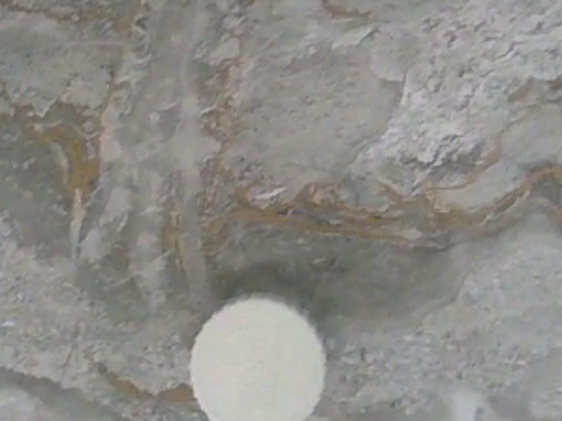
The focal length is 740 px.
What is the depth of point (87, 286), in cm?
23.7
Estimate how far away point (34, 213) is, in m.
0.241
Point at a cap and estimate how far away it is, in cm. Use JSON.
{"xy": [258, 369], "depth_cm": 21.8}
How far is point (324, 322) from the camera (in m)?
0.233
